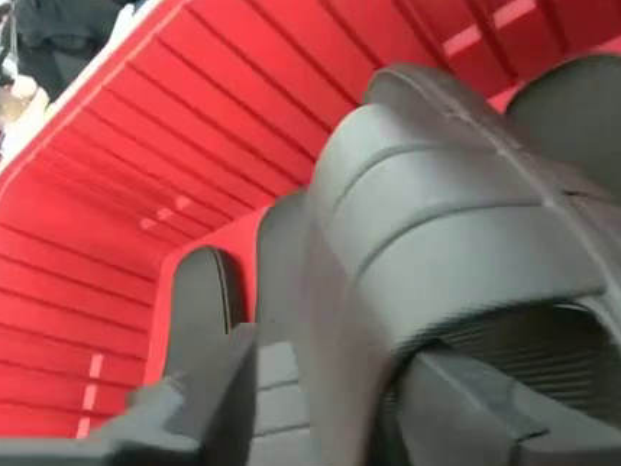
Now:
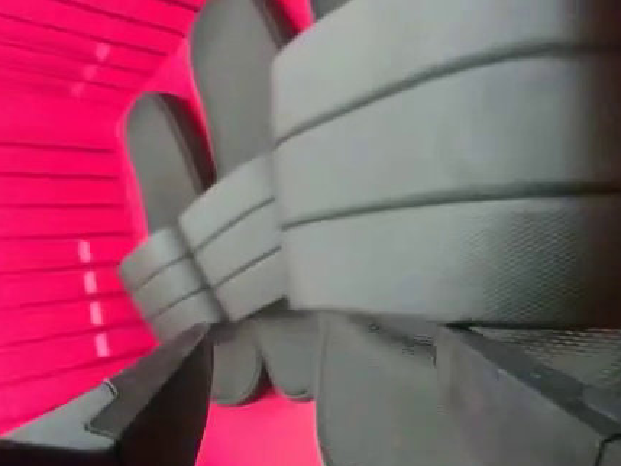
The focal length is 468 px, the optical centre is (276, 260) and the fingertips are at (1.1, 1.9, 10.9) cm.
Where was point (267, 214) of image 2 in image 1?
[291, 393]
